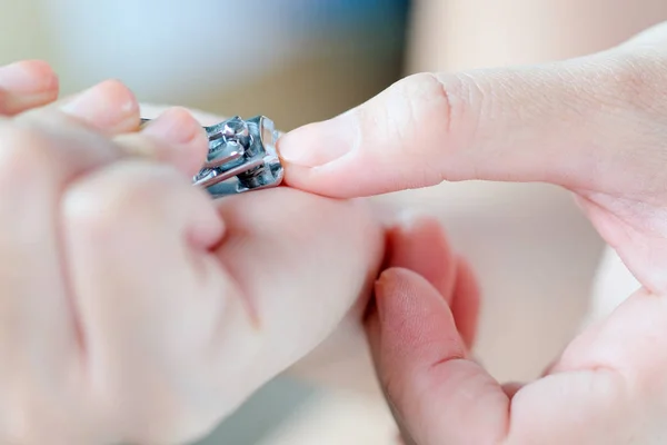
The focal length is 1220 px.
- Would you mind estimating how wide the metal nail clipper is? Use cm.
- Roughly 1.4 cm.
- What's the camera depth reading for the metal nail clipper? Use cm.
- Its depth is about 22.2 cm.
